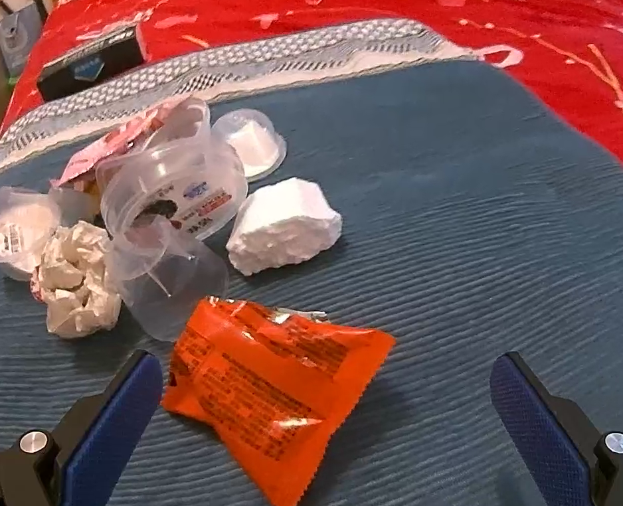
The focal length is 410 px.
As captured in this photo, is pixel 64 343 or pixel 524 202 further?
pixel 524 202

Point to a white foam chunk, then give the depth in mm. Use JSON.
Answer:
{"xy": [286, 225], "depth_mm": 211}

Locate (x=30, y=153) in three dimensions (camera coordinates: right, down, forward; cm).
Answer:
(-33.2, -11.4, 39.0)

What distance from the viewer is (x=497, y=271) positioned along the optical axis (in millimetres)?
217

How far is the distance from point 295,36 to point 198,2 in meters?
0.368

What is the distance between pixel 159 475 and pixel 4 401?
0.384 feet

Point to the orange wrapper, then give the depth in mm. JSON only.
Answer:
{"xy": [272, 396], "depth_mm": 160}

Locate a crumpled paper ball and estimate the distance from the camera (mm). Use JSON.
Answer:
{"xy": [78, 286], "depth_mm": 209}

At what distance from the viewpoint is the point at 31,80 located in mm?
630

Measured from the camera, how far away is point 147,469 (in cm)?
16.8

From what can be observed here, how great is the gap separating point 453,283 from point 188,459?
16.4 cm

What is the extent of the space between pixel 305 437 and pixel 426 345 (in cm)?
7.7

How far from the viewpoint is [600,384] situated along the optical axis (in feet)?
0.528

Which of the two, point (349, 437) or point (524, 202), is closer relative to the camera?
point (349, 437)

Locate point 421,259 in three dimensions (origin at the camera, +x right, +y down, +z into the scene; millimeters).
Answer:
(62, 4, 227)

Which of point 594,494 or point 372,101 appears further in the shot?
point 372,101

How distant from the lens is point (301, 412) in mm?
155

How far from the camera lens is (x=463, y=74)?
0.410 m

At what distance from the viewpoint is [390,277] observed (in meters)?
0.219

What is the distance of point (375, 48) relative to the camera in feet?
1.571
